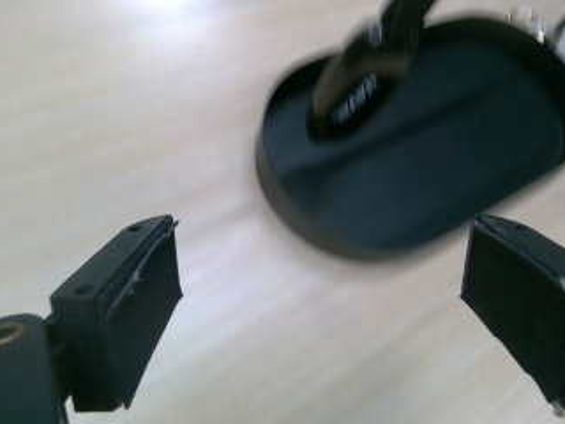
pixel x=534, y=329 camera range = 7 cm.
pixel x=168, y=76 camera range = 27 cm.
pixel x=475, y=115 range from camera = 32 cm.
closer: pixel x=546, y=145 or pixel x=380, y=363 = Pixel x=380, y=363.
true distance pixel x=546, y=145 to pixel x=475, y=115 = 7 cm.
pixel x=168, y=76 to pixel x=380, y=363 straight line = 24 cm.
